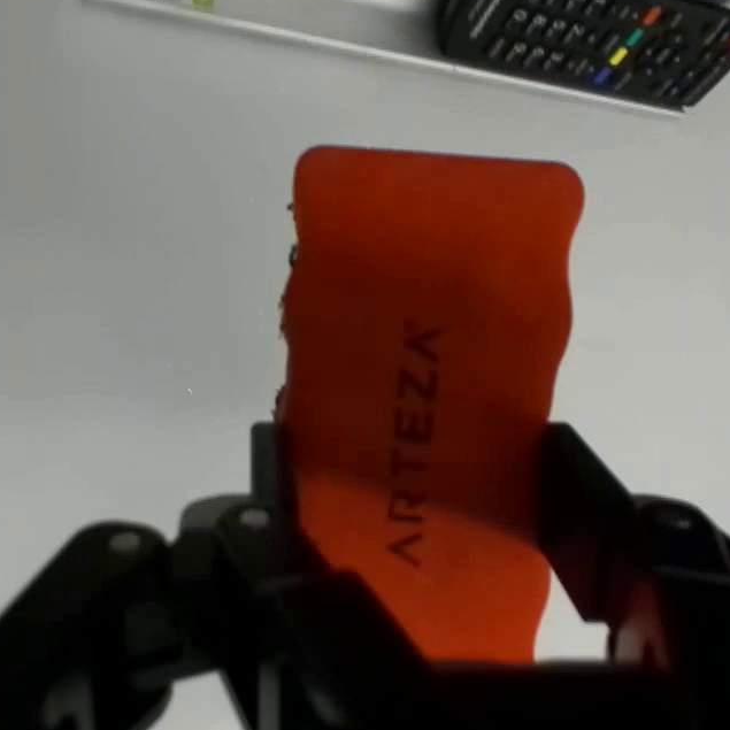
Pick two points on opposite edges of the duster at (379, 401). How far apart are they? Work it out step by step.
Actual size: about 4.7 cm
Edges: (286, 394), (547, 415)
Apparent size = sqrt((547 - 286)^2 + (415 - 394)^2) = 262 px
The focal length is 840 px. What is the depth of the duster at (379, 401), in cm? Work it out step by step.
Distance from the camera = focal length * actual size / apparent size = 840 * 4.7 / 262 = 15.1 cm
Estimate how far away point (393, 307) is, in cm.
15.1
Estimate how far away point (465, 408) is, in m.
0.152
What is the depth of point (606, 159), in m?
0.429
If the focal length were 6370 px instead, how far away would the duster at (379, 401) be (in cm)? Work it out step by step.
Distance from the camera = focal length * actual size / apparent size = 6370 * 4.7 / 262 = 114.3 cm
